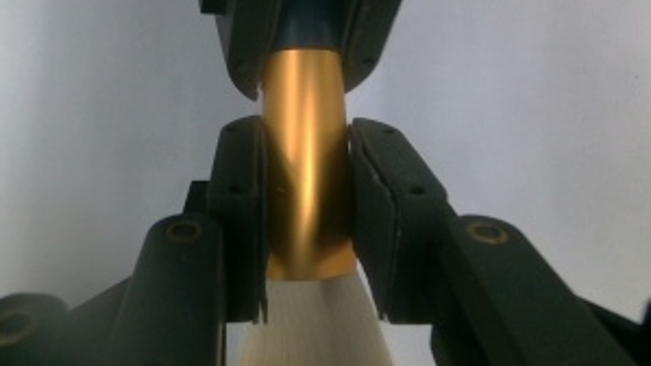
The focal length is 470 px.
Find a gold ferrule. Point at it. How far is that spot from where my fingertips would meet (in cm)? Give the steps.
Where the fingertips would meet: pixel (302, 155), depth: about 11.2 cm
Gold ferrule: pixel (308, 186), depth: about 8.2 cm
Forward = object depth - fingertip depth = 8.2 - 11.2 = -3.0 cm
Right of the fingertips: about -0.1 cm
Down from the fingertips: about 0.4 cm
Distance = sqrt(forward^2 + right^2 + down^2) = sqrt((-3.0)^2 + (-0.1)^2 + 0.4^2) = 3.0 cm
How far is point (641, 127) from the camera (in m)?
0.187
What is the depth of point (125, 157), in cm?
17.3
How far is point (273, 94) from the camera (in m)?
0.086
